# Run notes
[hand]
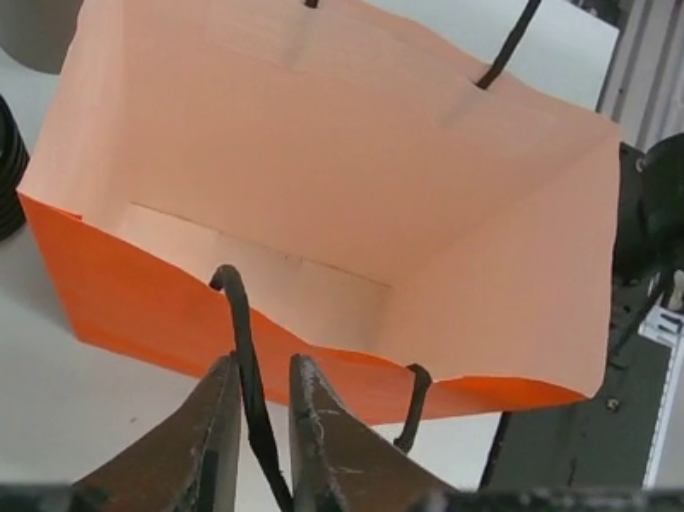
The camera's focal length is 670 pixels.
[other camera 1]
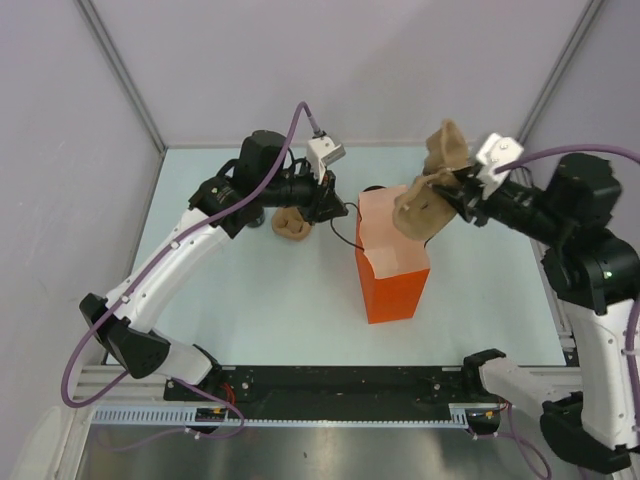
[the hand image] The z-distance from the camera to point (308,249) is 19.1in.
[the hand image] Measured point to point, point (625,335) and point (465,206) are 10.6in apart.
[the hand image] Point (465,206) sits 14.4in from the camera.
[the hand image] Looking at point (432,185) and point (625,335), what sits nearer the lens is point (432,185).
